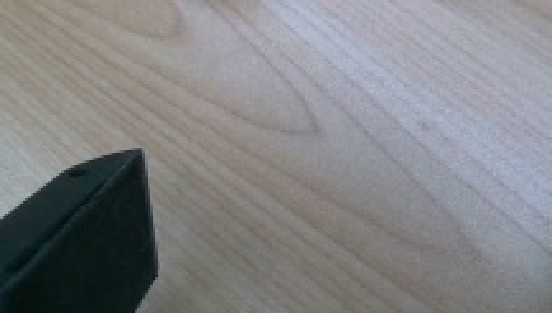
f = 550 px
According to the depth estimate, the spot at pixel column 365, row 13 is 12.7 centimetres from the camera.
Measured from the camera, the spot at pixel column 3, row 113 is 12.5 centimetres away.
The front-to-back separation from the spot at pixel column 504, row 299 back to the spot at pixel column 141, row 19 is 3.1 centimetres.
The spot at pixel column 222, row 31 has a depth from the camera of 12.8 centimetres.
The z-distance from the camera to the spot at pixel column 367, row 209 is 10.9 centimetres.
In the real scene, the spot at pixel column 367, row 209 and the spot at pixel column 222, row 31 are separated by 5.3 centimetres, point to point.
